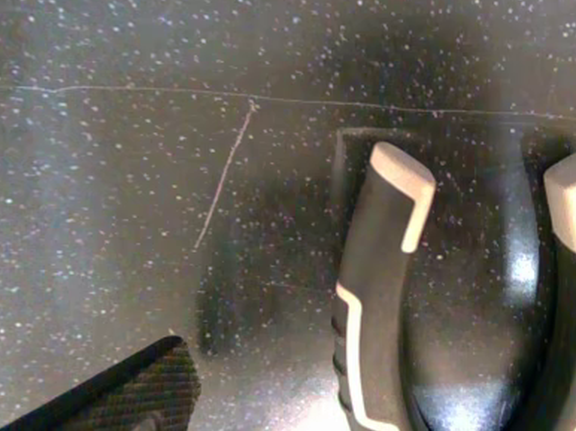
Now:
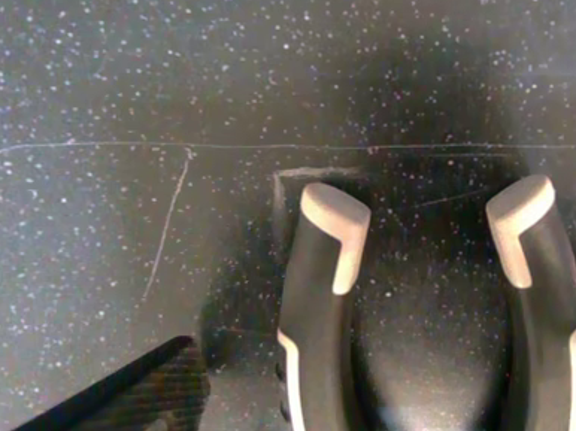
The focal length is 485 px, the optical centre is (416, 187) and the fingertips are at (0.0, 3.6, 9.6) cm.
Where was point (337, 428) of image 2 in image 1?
[393, 382]
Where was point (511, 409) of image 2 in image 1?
[552, 373]
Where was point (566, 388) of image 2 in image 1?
out of view
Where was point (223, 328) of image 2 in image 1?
[272, 283]
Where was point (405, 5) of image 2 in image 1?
out of view
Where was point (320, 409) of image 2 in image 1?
[377, 363]
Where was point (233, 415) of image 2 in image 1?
[275, 369]
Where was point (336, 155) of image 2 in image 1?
[401, 116]
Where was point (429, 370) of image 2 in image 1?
[471, 332]
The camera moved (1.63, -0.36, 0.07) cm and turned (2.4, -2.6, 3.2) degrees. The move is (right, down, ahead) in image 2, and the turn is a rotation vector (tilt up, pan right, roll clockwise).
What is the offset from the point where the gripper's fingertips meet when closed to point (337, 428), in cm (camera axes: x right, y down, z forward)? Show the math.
In image 1: (393, 382)
Lens distortion: small
Without the rotation = (393, 382) rotated by (-2.4, 2.6, -3.2) degrees = (426, 406)
Parallax in x = 426 − 337 = 89 px
Pixels from centre = 426 − 416 = 10 px
Depth = (focal length × move right − pixels from centre × move ahead) / parallax = (485 × 1.63 − 10 × 0.07) / 89 = (790.55 − 0.7) / 89 = 789.85 / 89 = 8.9 cm
Right of the camera = (x − centre x) × depth / focal length = (337 − 416) × 8.9 / 485 = -1.4 cm
Down from the camera = (y − centre y) × depth / focal length = (428 − 187) × 8.9 / 485 = 4.4 cm
Offset = (right, down, depth) − fingertips = (-1.4, 4.4, 8.9) − (0.0, 3.6, 9.6) = (-1.4, 0.8, -0.7) cm
Between the fingers? yes
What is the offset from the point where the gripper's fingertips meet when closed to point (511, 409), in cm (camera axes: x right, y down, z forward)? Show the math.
In image 1: (552, 373)
Lens distortion: small
Without the rotation = (552, 373) rotated by (-2.4, 2.6, -3.2) degrees = (590, 391)
Parallax in x = 590 − 511 = 79 px
Pixels from centre = 590 − 416 = 174 px
Depth = (focal length × move right − pixels from centre × move ahead) / parallax = (485 × 1.63 − 174 × 0.07) / 79 = (790.55 − 12.18) / 79 = 778.37 / 79 = 9.9 cm
Right of the camera = (x − centre x) × depth / focal length = (511 − 416) × 9.9 / 485 = 1.9 cm
Down from the camera = (y − centre y) × depth / focal length = (409 − 187) × 9.9 / 485 = 4.5 cm
Offset = (right, down, depth) − fingertips = (1.9, 4.5, 9.9) − (0.0, 3.6, 9.6) = (1.9, 0.9, 0.3) cm
Between the fingers? yes
